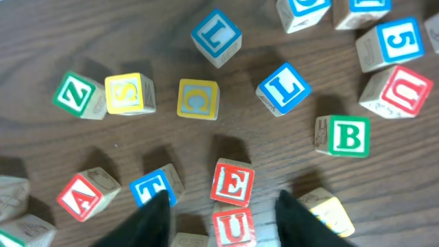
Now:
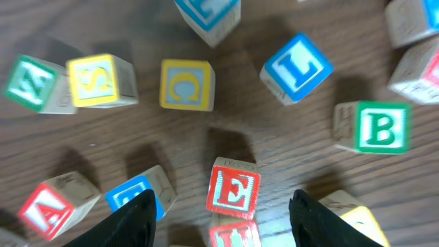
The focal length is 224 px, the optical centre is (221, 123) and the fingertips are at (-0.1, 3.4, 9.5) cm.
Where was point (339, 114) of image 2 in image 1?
[318, 125]
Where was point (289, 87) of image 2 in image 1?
[278, 102]
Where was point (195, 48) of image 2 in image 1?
[204, 68]
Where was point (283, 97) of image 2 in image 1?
[274, 110]
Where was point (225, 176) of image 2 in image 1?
[226, 171]
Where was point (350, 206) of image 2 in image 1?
[325, 198]
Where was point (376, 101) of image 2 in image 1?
[349, 115]
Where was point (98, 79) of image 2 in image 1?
[128, 92]
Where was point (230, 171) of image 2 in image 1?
[230, 168]
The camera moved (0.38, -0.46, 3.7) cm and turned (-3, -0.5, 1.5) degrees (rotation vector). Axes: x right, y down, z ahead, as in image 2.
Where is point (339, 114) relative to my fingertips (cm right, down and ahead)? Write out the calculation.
Same point in image 1: (318, 125)
Lens distortion: small
With the camera's turn undone = (318, 125) rotated by (3, 0.5, -1.5) degrees = (320, 111)
Shift in x = 320 − 339 = -19 px
Pixels from centre = 320 − 221 = 99 px
Depth = (focal length × move right − pixels from centre × move ahead) ÷ shift = (224 × 0.38 − 99 × 3.7) ÷ (-19) = (85.12 − 366.3) ÷ (-19) = -281.18 ÷ (-19) = 14.8 cm
Right of the camera = (x − centre x) × depth ÷ focal length = (339 − 221) × 14.8 ÷ 224 = 7.8 cm
Down from the camera = (y − centre y) × depth ÷ focal length = (114 − 123) × 14.8 ÷ 224 = -0.6 cm
Offset = (right, down, depth) − fingertips = (7.8, -0.6, 14.8) − (-0.1, 3.4, 9.5) = (7.9, -4.0, 5.3) cm
Between the fingers? no
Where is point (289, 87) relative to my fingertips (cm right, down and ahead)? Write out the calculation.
Same point in image 1: (278, 102)
Lens distortion: small
With the camera's turn undone = (278, 102) rotated by (3, 0.5, -1.5) degrees = (280, 89)
Shift in x = 280 − 289 = -9 px, too small to triangulate
Depth by eye ≈ 13.2 cm
Right of the camera = (x − centre x) × depth ÷ focal length = (289 − 221) × 13.2 ÷ 224 = 4.0 cm
Down from the camera = (y − centre y) × depth ÷ focal length = (87 − 123) × 13.2 ÷ 224 = -2.1 cm
Offset = (right, down, depth) − fingertips = (4.0, -2.1, 13.2) − (-0.1, 3.4, 9.5) = (4.1, -5.5, 3.7) cm
Between the fingers? no
